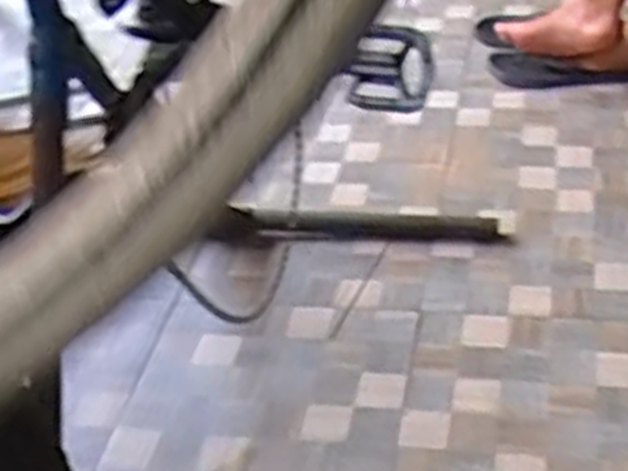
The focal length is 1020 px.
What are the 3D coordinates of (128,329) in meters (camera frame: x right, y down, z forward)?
(-0.284, 0.144, 1.604)

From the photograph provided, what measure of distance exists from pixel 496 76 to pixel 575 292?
659 millimetres

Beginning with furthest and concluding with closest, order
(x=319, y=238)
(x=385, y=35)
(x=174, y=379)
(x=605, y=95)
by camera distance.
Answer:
(x=605, y=95) > (x=319, y=238) > (x=174, y=379) > (x=385, y=35)

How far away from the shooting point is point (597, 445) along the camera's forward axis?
1338 mm

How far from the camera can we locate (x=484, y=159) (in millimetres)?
1907

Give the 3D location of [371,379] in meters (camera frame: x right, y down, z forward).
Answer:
(0.082, 0.205, 1.471)

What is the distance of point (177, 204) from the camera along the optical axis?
32.3 cm

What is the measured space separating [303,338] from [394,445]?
0.830 ft

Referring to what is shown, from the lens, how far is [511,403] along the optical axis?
4.637 ft

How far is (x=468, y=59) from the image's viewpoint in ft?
7.073

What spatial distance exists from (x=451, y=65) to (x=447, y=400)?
947 mm

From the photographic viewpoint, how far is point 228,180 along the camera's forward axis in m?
0.318

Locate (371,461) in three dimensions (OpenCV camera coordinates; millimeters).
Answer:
(76, 299, 1372)

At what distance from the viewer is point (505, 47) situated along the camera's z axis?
2.132 m

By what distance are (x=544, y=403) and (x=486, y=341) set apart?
144 millimetres

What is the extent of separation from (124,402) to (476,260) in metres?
0.590

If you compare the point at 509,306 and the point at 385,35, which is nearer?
the point at 385,35

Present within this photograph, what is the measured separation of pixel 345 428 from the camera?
1424 millimetres

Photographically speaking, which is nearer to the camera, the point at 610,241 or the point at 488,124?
the point at 610,241

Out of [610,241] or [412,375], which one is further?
[610,241]

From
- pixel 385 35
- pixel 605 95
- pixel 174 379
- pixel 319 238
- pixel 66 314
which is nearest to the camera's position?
pixel 66 314

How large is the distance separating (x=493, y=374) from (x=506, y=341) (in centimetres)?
7.5

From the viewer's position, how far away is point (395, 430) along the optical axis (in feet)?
4.622
